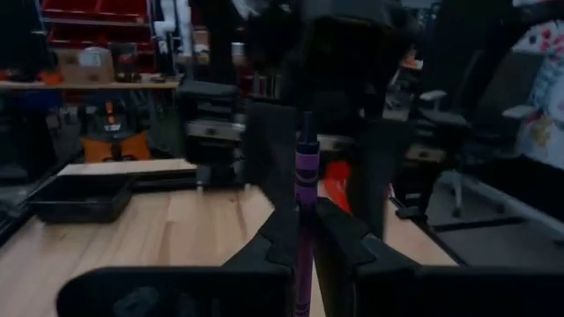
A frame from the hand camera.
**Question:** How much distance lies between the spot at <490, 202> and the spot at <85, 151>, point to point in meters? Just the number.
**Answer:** 3.11

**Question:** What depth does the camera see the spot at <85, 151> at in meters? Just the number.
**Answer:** 2.05

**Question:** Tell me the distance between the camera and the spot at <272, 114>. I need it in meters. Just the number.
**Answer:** 0.16

